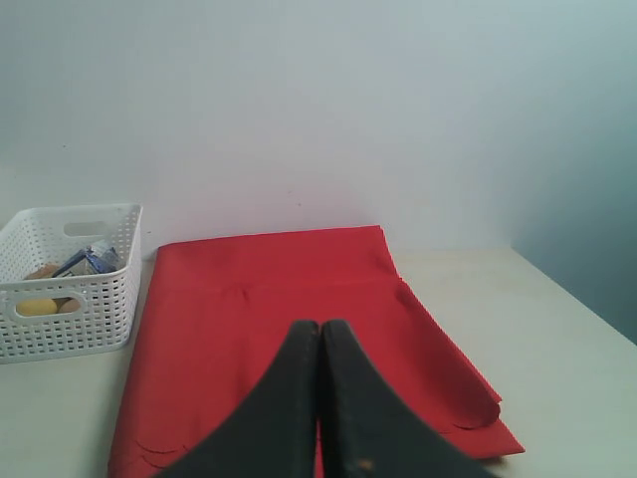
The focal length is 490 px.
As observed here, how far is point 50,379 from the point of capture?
0.450 metres

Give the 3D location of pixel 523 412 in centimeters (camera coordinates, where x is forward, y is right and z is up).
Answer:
(43.0, 18.0, -16.8)

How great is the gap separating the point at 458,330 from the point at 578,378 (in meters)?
0.122

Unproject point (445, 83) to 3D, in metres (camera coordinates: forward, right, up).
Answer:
(0.652, 0.171, 0.180)

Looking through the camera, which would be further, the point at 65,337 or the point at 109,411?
the point at 65,337

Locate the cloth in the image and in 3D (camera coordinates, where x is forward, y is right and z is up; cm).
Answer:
[250, 330], at (51.0, -6.8, -11.5)

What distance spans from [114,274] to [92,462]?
16.1 centimetres

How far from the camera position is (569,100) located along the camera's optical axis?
68.7cm

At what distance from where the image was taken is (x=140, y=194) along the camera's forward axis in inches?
25.85

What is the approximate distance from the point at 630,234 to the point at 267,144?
0.601 m

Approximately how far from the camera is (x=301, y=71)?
62.1 cm

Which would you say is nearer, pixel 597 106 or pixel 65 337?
pixel 65 337

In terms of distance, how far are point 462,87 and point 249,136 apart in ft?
0.956

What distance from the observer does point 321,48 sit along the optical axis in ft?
2.011

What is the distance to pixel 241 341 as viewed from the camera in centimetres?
49.2

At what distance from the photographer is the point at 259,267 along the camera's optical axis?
25.05 inches

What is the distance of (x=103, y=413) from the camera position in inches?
16.22

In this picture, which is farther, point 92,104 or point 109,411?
point 92,104
